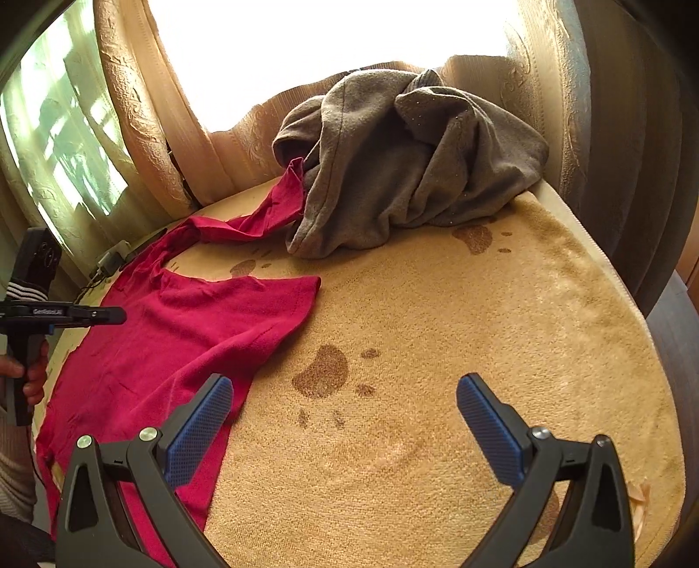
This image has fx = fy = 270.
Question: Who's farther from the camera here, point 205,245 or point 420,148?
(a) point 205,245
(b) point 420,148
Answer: (a) point 205,245

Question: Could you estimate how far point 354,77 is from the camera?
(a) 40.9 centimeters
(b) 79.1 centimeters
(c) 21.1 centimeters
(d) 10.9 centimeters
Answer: (c) 21.1 centimeters

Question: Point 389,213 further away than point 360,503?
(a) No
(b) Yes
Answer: (b) Yes

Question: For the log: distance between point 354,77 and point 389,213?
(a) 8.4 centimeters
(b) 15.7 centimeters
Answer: (b) 15.7 centimeters

